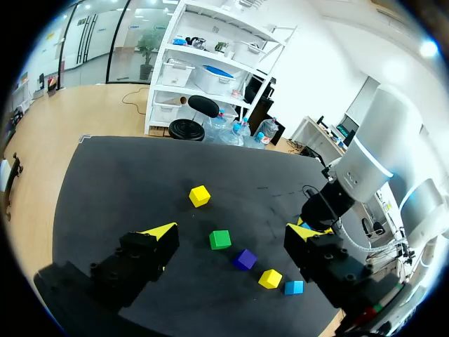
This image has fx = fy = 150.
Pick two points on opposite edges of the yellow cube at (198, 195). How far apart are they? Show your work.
Physical size ≈ 3.8 cm
Opposite edges: (191, 200), (207, 191)
Size in pixels = √((207 - 191)² + (200 - 191)²) = 18 px
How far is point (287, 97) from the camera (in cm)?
206.9
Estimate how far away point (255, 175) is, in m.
0.457
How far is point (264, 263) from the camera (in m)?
0.267
